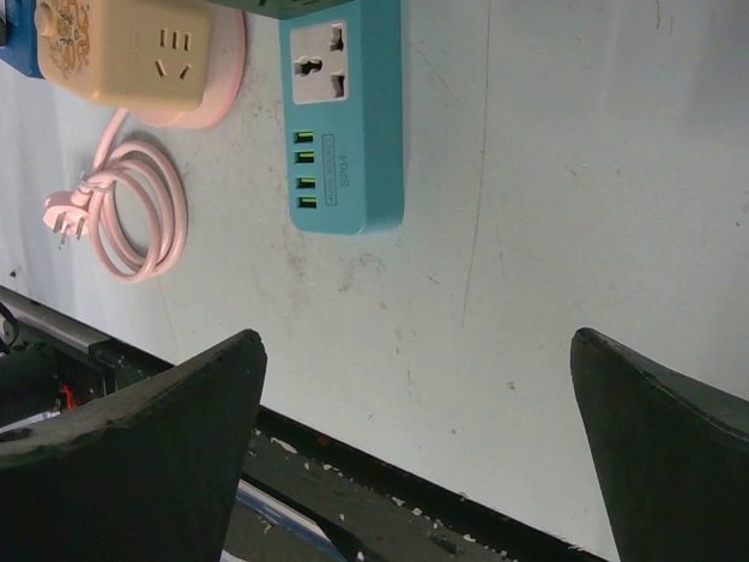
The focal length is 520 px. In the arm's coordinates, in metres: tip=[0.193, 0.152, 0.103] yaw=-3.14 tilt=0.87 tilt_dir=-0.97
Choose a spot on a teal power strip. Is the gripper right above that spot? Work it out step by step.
Teal power strip: pixel (337, 41)
Going straight down, the gripper lands at: (539, 277)
Gap right in the image ≈ -0.086 m
Gap up in the image ≈ 0.104 m
Image right, in the arm's axes = (cos(yaw), sin(yaw)) = (cos(-3.14), sin(-3.14)) = (-1.000, -0.002)
Image up, in the arm's axes = (-sin(yaw), cos(yaw)) = (0.002, -1.000)
Move = gap right × image right + gap up × image up = -0.086 × (-1.000, -0.002) + 0.104 × (0.002, -1.000) = (0.086, -0.104) m
Target = tip + move = (0.193, 0.152) + (0.086, -0.104) = (0.279, 0.048) m
Length of the move = √(0.086² + (-0.104)²) = 0.135 m
Lined up (within 0.02 m)? 0.135 ≥ 0.02, so no
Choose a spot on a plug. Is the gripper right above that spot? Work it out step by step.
Plug: pixel (65, 215)
Going straight down, the gripper lands at: (539, 277)
Gap right in the image ≈ -0.358 m
Gap up in the image ≈ 0.018 m
Image right, in the arm's axes = (cos(yaw), sin(yaw)) = (cos(-3.14), sin(-3.14)) = (-1.000, -0.002)
Image up, in the arm's axes = (-sin(yaw), cos(yaw)) = (0.002, -1.000)
Move = gap right × image right + gap up × image up = -0.358 × (-1.000, -0.002) + 0.018 × (0.002, -1.000) = (0.358, -0.017) m
Target = tip + move = (0.193, 0.152) + (0.358, -0.017) = (0.551, 0.135) m
Length of the move = √(0.358² + (-0.017)²) = 0.358 m
Lined up (within 0.02 m)? 0.358 ≥ 0.02, so no
